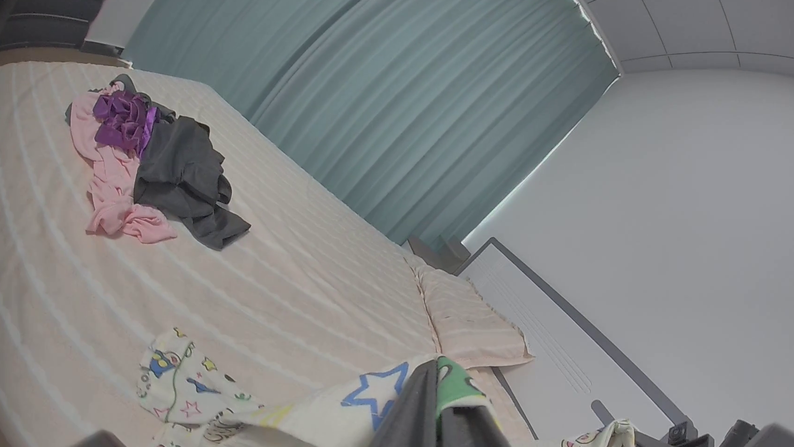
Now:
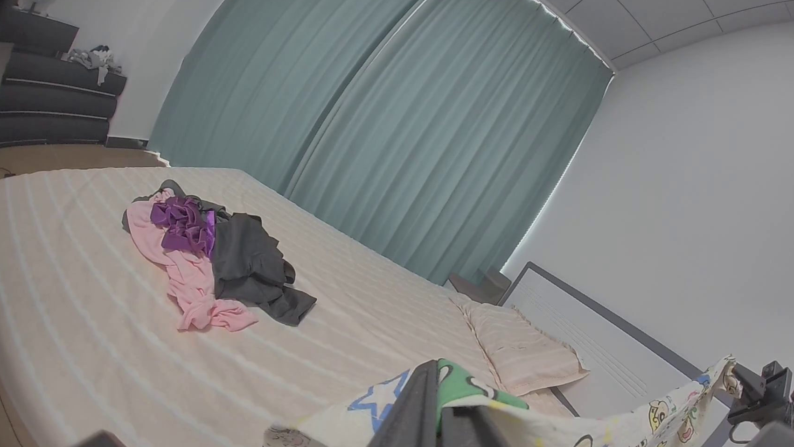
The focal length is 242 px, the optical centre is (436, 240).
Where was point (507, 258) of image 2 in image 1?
[471, 229]
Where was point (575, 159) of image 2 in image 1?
[560, 147]
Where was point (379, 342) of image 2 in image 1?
[313, 285]
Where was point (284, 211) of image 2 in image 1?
[243, 134]
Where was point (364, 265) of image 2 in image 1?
[318, 205]
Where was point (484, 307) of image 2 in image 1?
[437, 273]
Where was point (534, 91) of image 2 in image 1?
[536, 69]
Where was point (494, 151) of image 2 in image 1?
[481, 118]
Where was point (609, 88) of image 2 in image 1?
[612, 88]
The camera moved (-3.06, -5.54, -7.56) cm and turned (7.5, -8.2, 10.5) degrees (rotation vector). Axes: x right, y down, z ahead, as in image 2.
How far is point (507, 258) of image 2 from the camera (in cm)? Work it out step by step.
Match in image 1: (471, 229)
Lens distortion: small
Corrected for the turn = (471, 229) rotated by (-7.5, 8.2, -10.5) degrees = (507, 251)
Disparity in y = 251 - 258 = -7 px, too small to triangulate
Depth ≈ 196.9 cm
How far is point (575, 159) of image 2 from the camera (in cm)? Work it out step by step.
Match in image 1: (560, 147)
Lens distortion: too large to triangulate
Depth ≈ 178.2 cm
